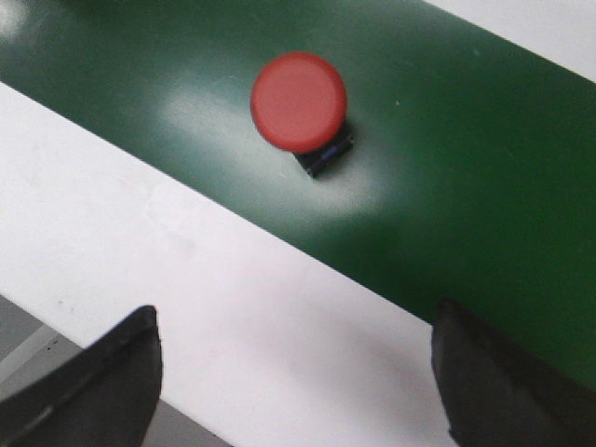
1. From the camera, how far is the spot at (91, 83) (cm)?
Roughly 26.6 cm from the viewpoint.
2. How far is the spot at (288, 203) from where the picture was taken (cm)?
Around 25.3 cm.
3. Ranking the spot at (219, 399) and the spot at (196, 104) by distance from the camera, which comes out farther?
My answer is the spot at (219, 399).
